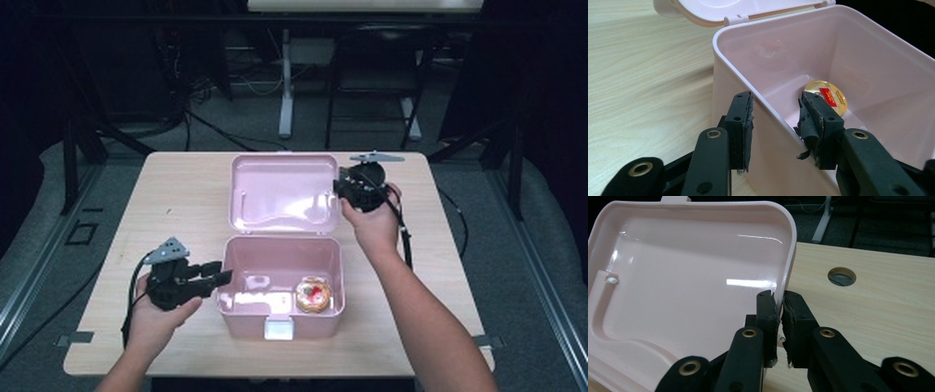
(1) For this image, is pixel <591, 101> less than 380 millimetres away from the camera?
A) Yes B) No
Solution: A
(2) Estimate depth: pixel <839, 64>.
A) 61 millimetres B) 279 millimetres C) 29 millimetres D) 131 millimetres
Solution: B
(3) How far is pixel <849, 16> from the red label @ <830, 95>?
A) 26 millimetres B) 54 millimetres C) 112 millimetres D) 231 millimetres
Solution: C
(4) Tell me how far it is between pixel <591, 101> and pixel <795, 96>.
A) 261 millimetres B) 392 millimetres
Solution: A
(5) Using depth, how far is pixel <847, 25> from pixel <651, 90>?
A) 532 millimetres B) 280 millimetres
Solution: B
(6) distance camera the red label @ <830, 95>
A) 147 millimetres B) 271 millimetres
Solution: B
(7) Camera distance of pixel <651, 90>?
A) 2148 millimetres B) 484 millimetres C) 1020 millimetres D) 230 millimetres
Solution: D
